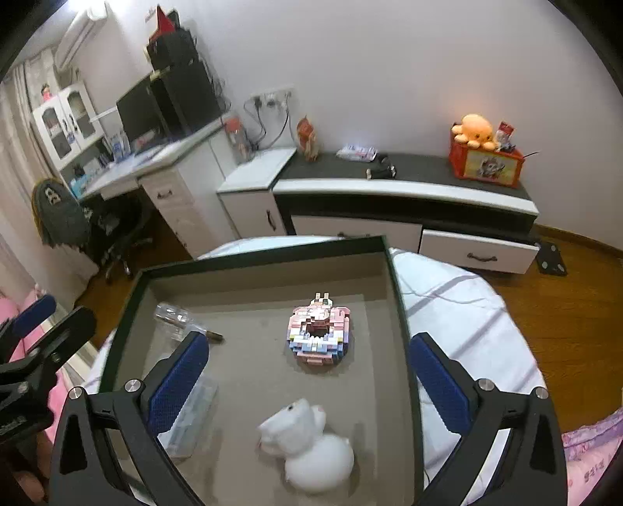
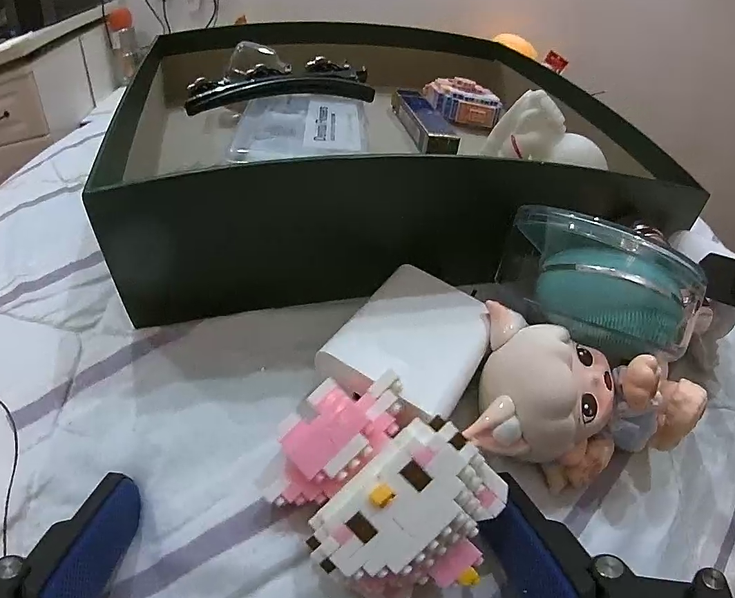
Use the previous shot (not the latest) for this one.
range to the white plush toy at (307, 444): 111 mm
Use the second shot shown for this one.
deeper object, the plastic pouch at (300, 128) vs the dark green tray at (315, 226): The plastic pouch
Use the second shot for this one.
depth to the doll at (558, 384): 99 mm
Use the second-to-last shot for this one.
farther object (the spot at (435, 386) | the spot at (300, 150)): The spot at (300, 150)
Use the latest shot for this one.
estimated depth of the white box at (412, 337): 116 mm
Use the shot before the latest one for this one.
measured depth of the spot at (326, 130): 1043 mm
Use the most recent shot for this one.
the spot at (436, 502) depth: 78 mm
